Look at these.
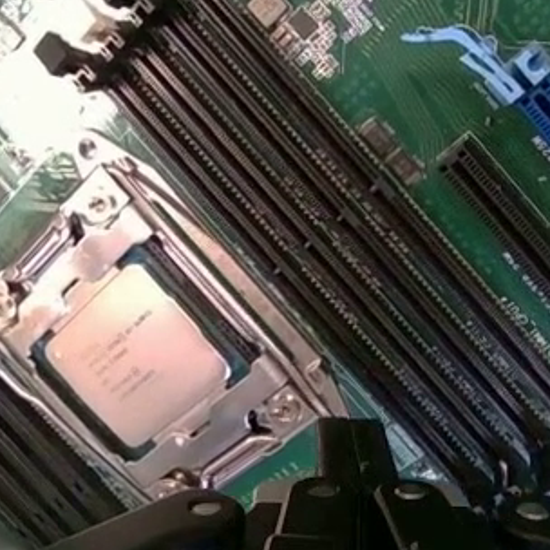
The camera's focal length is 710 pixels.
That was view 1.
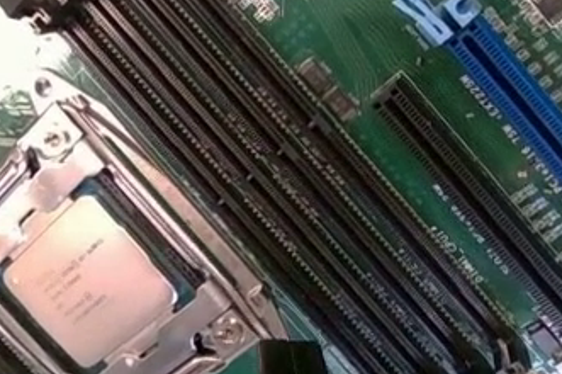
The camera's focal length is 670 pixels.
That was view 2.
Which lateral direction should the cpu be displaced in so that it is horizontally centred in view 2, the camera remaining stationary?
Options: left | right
right
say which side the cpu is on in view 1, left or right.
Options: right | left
left
